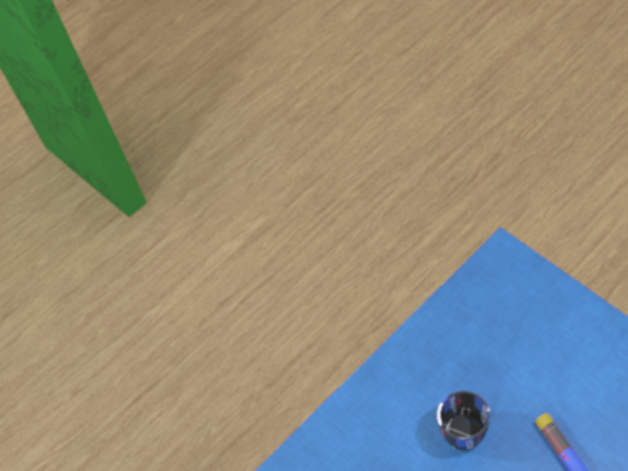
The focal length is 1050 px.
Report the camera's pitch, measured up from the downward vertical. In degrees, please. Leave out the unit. 34
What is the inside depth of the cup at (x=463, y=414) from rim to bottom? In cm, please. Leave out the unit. 4.4
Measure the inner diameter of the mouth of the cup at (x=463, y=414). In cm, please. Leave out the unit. 4.9
